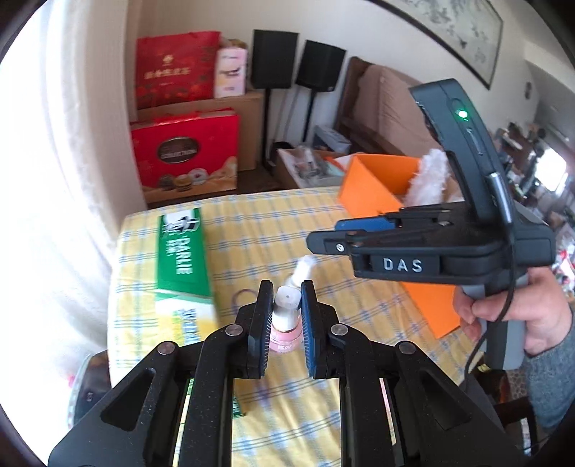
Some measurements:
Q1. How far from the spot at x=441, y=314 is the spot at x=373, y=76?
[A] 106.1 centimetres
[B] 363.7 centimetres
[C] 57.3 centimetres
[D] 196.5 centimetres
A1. A

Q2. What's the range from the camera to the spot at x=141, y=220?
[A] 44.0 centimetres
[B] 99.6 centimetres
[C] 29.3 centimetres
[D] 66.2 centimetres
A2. C

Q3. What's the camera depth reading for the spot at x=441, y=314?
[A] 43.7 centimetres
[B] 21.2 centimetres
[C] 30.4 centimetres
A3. B

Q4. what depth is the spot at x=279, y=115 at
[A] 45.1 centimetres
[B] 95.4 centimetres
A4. B

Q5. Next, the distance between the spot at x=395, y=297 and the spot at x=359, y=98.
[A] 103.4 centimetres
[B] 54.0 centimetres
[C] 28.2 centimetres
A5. A

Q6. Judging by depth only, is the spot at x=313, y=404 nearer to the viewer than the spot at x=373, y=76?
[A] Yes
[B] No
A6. A

